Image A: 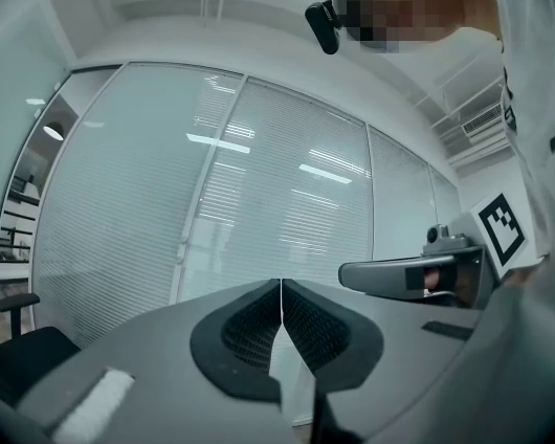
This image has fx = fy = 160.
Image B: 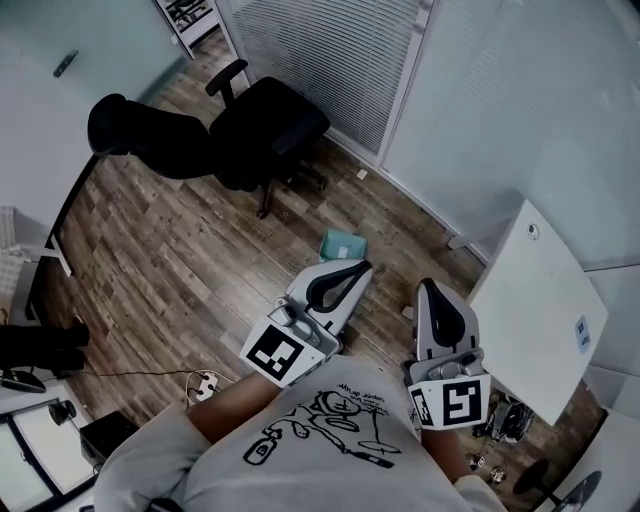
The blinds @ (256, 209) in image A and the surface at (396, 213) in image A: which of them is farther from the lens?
surface at (396, 213) in image A
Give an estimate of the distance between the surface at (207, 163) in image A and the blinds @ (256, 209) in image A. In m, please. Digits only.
0.345
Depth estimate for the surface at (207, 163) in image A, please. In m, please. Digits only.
0.732
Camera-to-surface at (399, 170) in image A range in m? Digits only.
1.181
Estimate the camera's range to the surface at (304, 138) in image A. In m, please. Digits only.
0.930
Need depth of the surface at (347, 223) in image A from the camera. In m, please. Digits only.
0.934
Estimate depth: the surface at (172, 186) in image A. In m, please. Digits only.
0.675
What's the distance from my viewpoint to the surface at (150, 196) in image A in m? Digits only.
0.639
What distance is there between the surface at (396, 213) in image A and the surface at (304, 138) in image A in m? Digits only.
0.928
